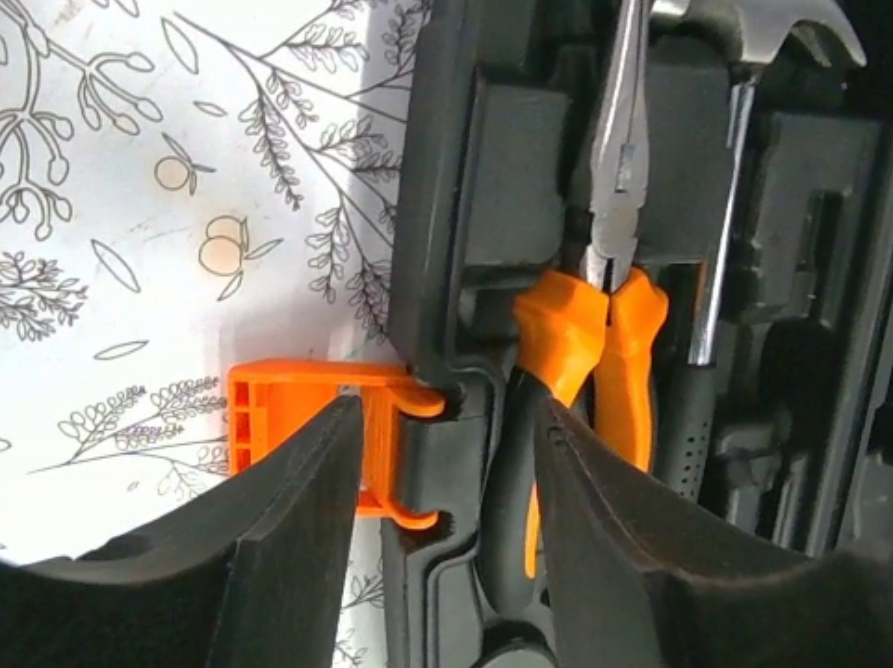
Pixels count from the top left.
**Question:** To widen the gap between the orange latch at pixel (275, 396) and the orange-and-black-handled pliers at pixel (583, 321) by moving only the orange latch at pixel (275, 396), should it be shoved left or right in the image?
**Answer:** left

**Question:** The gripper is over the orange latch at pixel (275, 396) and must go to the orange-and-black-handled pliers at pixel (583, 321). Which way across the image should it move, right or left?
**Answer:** right

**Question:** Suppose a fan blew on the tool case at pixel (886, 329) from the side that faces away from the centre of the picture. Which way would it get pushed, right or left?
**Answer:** left

